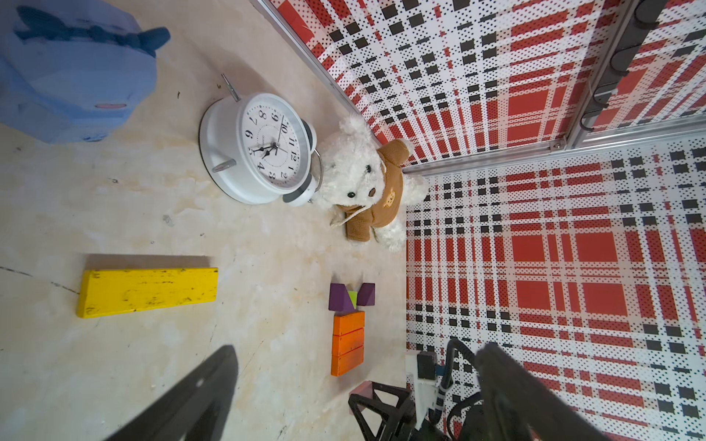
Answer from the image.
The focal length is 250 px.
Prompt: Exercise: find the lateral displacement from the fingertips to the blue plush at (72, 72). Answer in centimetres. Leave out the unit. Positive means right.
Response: -13.0

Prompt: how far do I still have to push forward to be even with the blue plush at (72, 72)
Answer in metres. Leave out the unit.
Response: 0.067

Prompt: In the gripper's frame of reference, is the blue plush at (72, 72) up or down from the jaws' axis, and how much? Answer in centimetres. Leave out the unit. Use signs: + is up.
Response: 9.3

